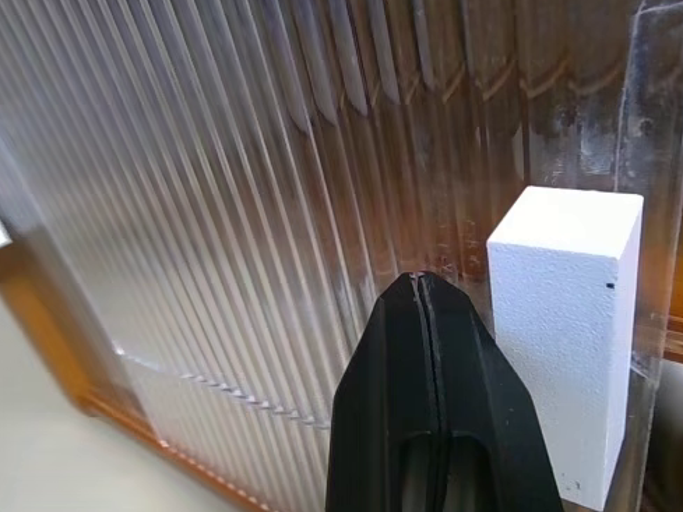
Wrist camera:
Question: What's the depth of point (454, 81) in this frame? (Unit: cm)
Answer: approx. 11.6cm

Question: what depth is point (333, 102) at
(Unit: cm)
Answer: approx. 14.1cm

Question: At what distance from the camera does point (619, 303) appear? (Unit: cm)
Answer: approx. 8.3cm

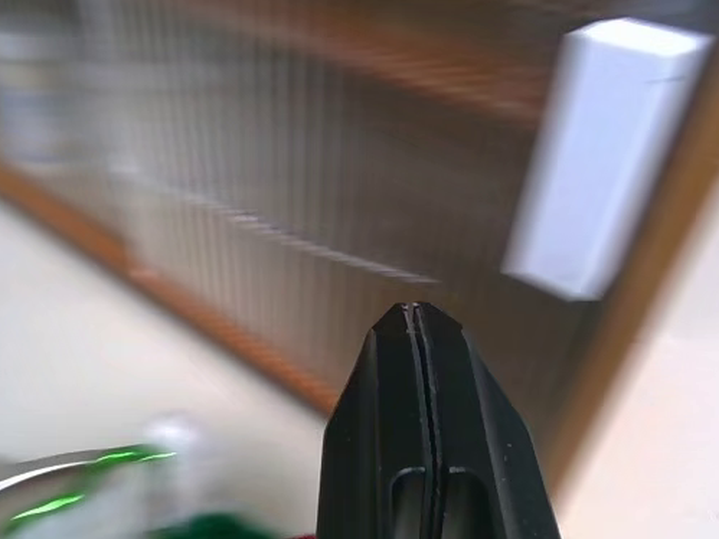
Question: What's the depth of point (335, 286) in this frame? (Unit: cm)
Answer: approx. 18.1cm

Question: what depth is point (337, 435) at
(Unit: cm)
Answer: approx. 7.4cm

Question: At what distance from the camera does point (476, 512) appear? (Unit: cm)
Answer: approx. 6.6cm

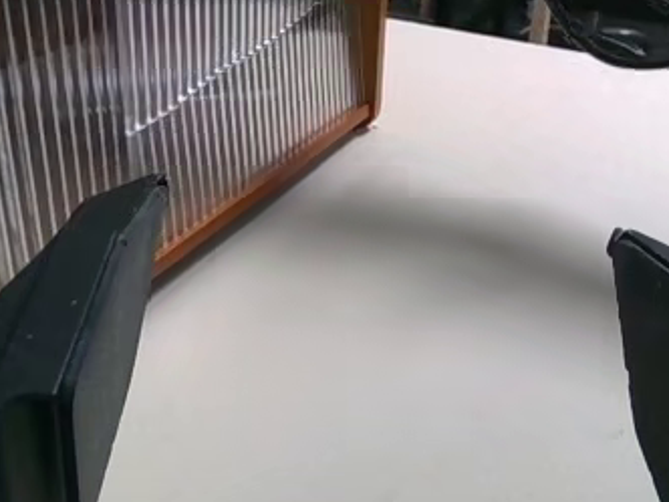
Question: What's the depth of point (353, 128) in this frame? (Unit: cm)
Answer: approx. 49.5cm

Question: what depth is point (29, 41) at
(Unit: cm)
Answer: approx. 24.9cm

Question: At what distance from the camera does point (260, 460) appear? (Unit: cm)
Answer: approx. 28.2cm

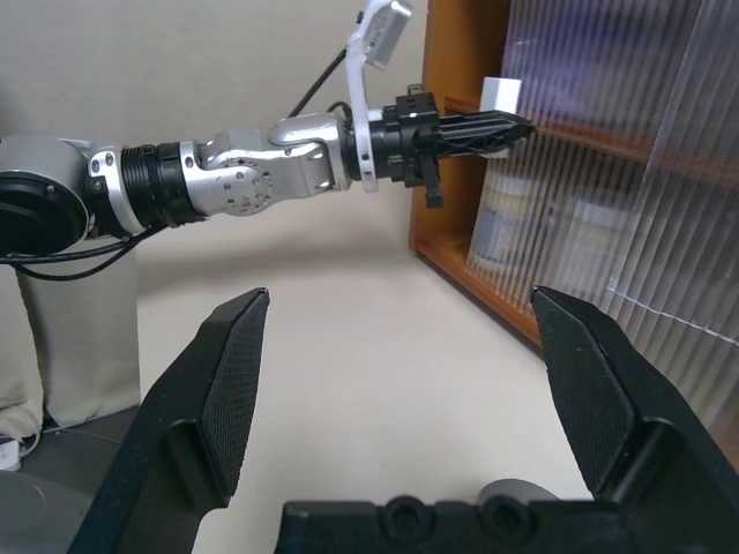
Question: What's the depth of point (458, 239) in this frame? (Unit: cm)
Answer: approx. 47.2cm

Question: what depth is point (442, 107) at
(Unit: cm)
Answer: approx. 41.3cm

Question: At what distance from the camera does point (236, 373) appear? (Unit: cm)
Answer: approx. 8.4cm

